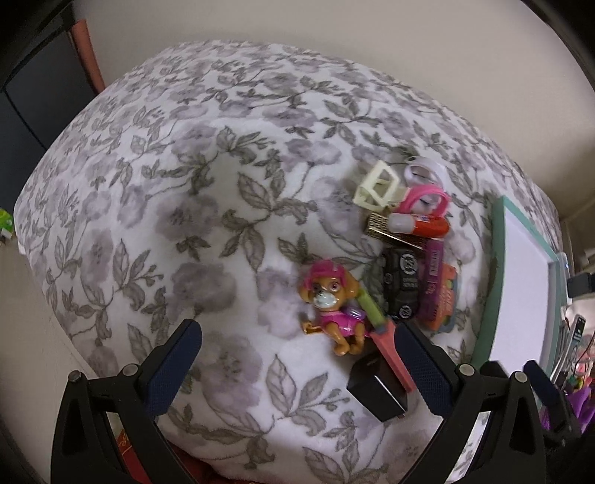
(1) distance the black charger cube seen at (376, 387) and the black toy car seen at (403, 283)
[A] 6 inches
[B] 4 inches
[C] 2 inches
[D] 11 inches
Solution: B
(2) Depth to the green handle seen at (371, 309), please.
[A] 4 inches
[B] 2 inches
[C] 13 inches
[D] 7 inches
Solution: D
(3) Quick sanity check: the purple tube seen at (433, 276) more than 3 inches out from the camera?
[A] No
[B] Yes
Solution: B
(4) Please tell me the depth of the red tube seen at (420, 225) as seen from the camera.
[A] 15 inches
[B] 8 inches
Solution: B
(5) Give me the direct distance from the red tube seen at (420, 225) to the purple tube seen at (433, 276).
[A] 4 inches
[B] 1 inch
[C] 6 inches
[D] 2 inches
Solution: D
(6) Depth of the black charger cube seen at (376, 387) from the viewer?
[A] 5 inches
[B] 11 inches
Solution: A
(7) How far is the orange packet seen at (444, 301) from where the picture was taken?
[A] 12 inches
[B] 7 inches
Solution: B
(8) Work out how far the spot at pixel (142, 294) is from the camera's viewpoint.
[A] 14 inches
[B] 52 inches
[C] 27 inches
[D] 7 inches
Solution: D
